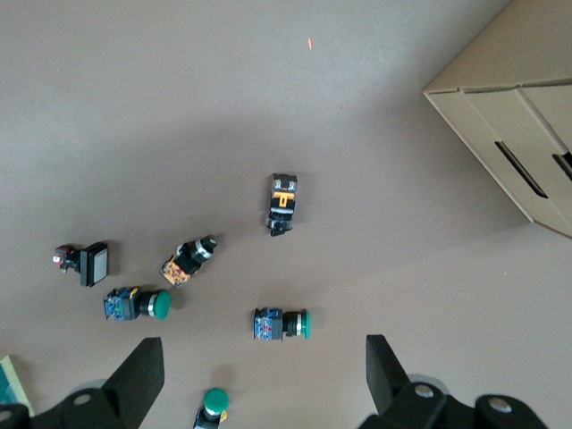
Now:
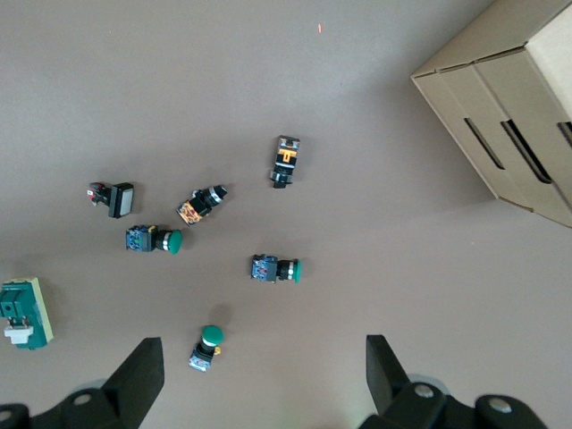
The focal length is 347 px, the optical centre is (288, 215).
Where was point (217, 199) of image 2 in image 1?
[206, 255]
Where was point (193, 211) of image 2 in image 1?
[179, 270]
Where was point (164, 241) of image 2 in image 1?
[150, 306]
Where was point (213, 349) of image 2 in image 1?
[218, 416]
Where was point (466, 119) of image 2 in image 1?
[497, 142]
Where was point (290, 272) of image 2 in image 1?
[299, 327]
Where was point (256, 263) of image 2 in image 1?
[258, 321]
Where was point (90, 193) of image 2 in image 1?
[57, 259]
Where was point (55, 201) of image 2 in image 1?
[18, 270]
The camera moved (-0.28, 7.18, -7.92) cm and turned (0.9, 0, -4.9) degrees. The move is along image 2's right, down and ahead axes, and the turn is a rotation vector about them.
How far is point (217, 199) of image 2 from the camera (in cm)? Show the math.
In image 1: (206, 255)
Lens distortion: small
Corrected for the turn = (206, 255) rotated by (-0.9, 0, 4.9) degrees = (202, 253)
Parallax in y = 253 - 199 = 54 px
Pixels from centre = 253 - 215 = 38 px
Depth = (focal length * move down - pixels from centre * move ahead) / parallax = (347 * 7.18 - 38 * (-7.92)) / 54 = (2491.46 - (-300.96)) / 54 = 2792.42 / 54 = 51.7 cm
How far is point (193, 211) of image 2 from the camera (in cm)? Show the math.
In image 1: (179, 270)
Lens distortion: small
Corrected for the turn = (179, 270) rotated by (-0.9, 0, 4.9) degrees = (174, 266)
Parallax in y = 266 - 211 = 55 px
Pixels from centre = 266 - 215 = 51 px
Depth = (focal length * move down - pixels from centre * move ahead) / parallax = (347 * 7.18 - 51 * (-7.92)) / 55 = (2491.46 - (-403.92)) / 55 = 2895.38 / 55 = 52.6 cm
